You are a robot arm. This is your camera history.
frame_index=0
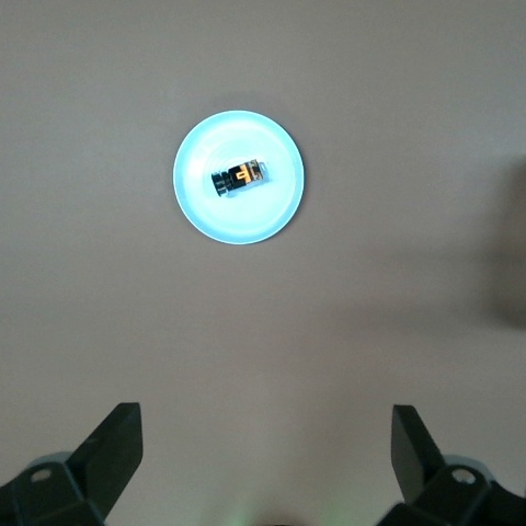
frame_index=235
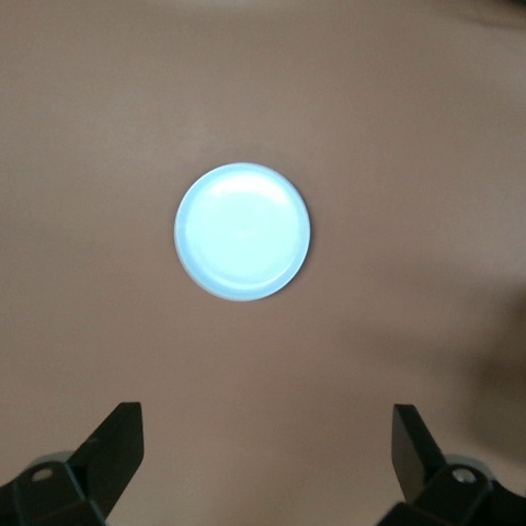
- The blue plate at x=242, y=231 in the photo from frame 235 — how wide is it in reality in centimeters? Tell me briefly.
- 18.7 centimeters, roughly.
